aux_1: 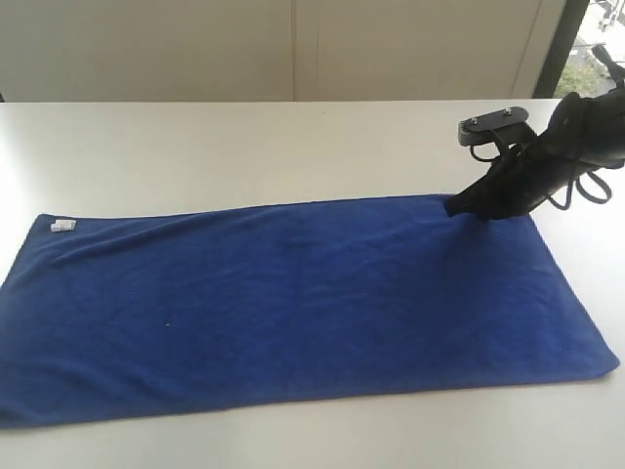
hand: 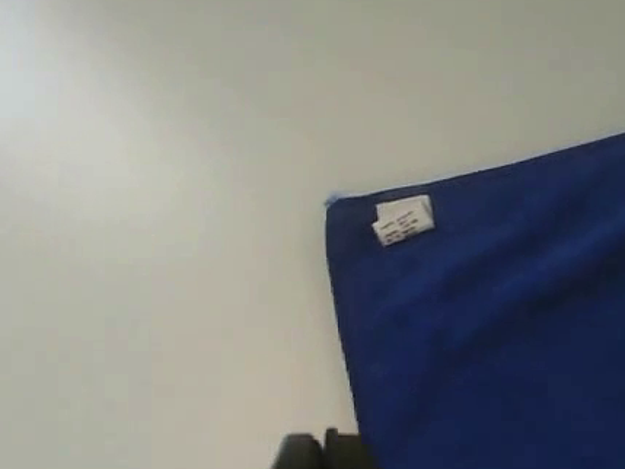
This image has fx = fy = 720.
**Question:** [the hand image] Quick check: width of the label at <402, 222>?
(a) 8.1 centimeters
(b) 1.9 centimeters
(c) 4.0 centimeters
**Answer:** (b)

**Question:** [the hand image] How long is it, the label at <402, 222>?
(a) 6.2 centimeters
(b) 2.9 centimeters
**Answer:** (b)

